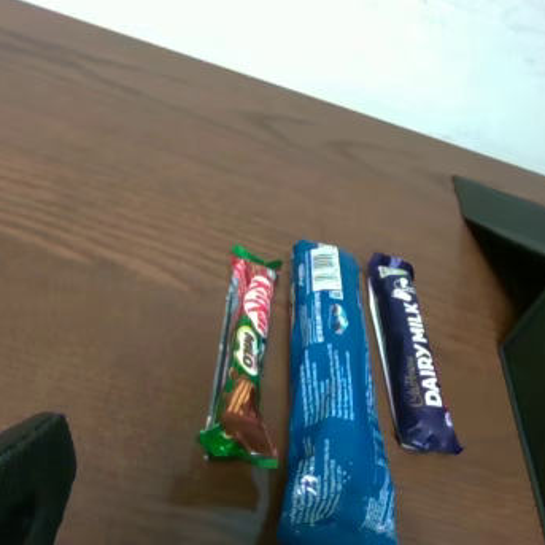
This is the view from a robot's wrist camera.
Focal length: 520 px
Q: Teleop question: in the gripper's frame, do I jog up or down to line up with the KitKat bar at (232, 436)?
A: For pointing at the KitKat bar at (232, 436), the required vertical shift in the gripper's own frame is down.
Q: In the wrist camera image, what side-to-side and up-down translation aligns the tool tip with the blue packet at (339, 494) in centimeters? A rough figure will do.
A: Just 1 cm to the right and 11 cm down.
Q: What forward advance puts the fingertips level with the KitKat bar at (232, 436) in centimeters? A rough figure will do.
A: About 10 cm.
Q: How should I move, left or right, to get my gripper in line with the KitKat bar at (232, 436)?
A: Left, judging by the image.
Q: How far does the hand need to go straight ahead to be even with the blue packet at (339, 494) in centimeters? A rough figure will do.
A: Around 8 cm forward.
